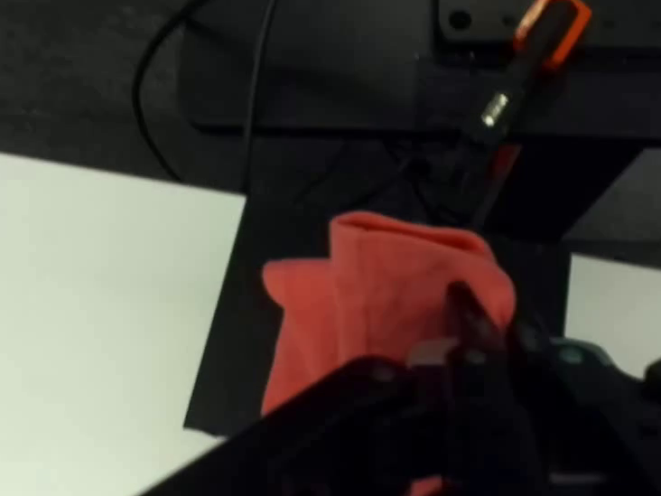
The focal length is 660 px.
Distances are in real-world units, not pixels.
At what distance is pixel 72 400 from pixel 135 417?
2.9cm

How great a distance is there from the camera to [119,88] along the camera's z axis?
4.176 feet

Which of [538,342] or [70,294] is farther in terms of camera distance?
[70,294]

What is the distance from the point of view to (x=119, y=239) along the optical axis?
31.4cm

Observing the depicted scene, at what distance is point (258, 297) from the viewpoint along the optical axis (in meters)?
0.303

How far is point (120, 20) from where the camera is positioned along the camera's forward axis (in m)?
1.315

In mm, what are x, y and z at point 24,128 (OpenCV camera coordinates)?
(-570, -223, 1264)

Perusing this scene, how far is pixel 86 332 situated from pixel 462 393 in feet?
0.765

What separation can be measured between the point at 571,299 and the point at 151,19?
3.977 feet

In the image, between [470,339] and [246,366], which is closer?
[470,339]

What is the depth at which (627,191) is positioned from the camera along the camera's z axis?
1.127m

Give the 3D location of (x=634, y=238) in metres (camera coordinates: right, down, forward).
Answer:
(0.516, -0.017, 1.104)

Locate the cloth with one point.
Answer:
(399, 281)

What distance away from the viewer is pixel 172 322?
0.987 ft

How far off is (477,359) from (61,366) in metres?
0.230

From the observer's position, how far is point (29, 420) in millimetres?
294

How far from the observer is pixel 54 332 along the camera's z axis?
30.4 cm

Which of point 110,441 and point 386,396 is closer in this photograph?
point 386,396
